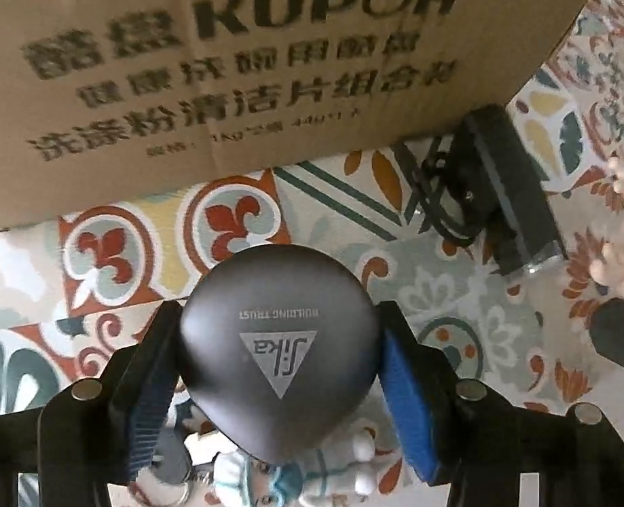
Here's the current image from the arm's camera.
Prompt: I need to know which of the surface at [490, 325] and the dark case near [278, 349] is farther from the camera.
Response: surface at [490, 325]

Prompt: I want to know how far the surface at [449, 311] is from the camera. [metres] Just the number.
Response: 0.156

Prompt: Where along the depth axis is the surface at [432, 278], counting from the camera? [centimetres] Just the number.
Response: 15.9

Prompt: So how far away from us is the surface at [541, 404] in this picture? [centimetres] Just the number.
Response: 14.9

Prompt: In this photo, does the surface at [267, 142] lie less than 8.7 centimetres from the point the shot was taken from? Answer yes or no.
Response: no

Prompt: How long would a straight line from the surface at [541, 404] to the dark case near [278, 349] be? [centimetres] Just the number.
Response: 12.7

